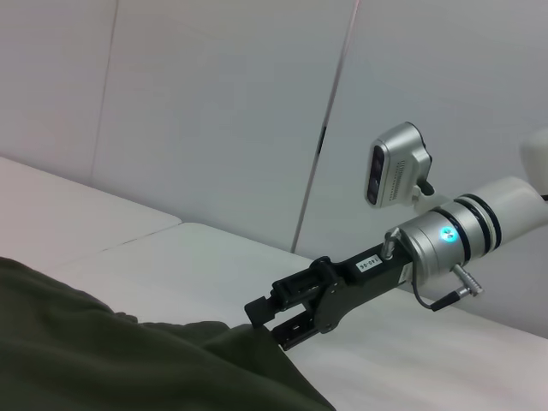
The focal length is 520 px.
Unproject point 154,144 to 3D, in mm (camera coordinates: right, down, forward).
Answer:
(-188, -107, 863)

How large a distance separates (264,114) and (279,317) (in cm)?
34.5

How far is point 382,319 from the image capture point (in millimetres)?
630

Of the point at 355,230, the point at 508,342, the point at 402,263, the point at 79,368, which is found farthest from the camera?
the point at 355,230

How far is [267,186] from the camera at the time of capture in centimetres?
81.2

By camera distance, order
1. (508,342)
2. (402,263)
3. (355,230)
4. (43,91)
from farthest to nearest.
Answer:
(43,91), (355,230), (508,342), (402,263)

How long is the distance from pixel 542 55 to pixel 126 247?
581 mm

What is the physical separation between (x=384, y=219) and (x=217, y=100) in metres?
0.314

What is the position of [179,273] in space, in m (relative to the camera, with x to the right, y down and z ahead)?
(-0.107, 0.078, 0.626)

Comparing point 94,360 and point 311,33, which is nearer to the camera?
point 94,360

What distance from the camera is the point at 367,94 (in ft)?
2.426

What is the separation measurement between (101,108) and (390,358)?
2.040 ft

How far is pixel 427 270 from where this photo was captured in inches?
17.92

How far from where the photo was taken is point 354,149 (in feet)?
2.494

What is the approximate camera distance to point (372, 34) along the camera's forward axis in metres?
0.722

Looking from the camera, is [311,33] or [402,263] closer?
[402,263]

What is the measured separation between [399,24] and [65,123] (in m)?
0.573

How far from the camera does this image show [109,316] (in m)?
0.447

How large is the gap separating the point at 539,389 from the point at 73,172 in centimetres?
77.2

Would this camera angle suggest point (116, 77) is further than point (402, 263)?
Yes

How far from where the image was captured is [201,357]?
41.5 centimetres

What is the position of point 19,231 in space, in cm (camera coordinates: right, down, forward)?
(-30.1, 2.7, 63.8)

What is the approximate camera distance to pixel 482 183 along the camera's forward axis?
0.714 meters
